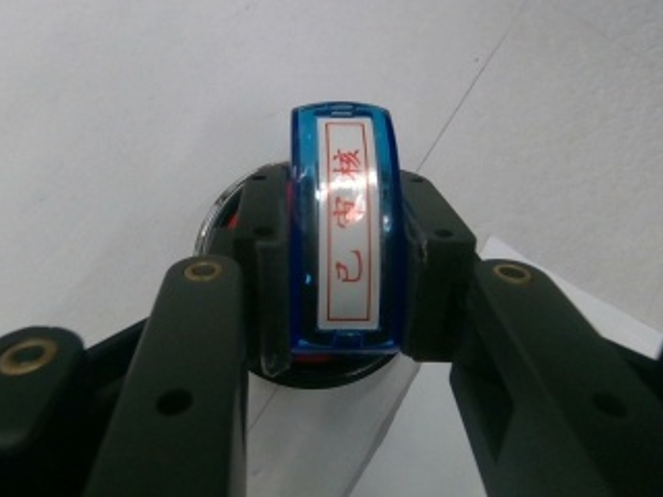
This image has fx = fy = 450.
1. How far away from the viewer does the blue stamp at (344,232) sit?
~91 mm
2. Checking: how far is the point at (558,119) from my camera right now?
~174 mm
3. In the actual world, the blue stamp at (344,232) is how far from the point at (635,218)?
~131 mm
